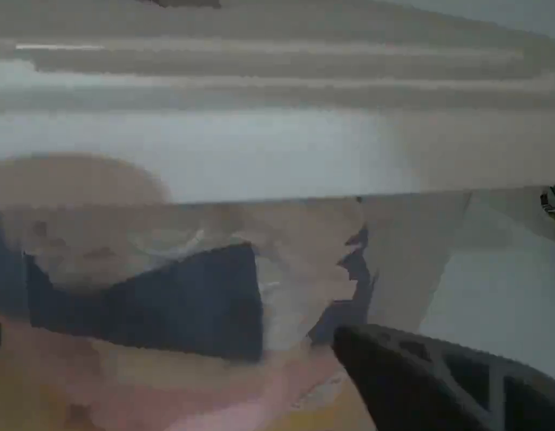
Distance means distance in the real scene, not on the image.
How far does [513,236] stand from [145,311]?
0.528 metres

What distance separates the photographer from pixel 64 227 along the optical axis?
0.176m

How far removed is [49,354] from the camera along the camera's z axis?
20.4cm

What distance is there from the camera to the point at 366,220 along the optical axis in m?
0.206

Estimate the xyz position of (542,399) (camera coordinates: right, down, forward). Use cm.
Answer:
(3.8, 2.6, 7.8)

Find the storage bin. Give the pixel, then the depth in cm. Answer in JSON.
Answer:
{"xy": [151, 315], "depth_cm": 20.0}

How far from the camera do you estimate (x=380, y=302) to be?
23.1 centimetres

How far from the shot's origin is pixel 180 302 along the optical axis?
20.0 centimetres

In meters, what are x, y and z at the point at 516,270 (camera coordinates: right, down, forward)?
(0.236, 0.054, 0.544)

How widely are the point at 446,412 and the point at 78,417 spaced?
195 mm

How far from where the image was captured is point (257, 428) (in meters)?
0.250

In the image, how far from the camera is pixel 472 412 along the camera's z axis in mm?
78

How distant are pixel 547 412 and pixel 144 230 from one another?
138mm

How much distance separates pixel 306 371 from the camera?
0.239 metres

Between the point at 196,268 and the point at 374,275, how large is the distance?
0.241 feet
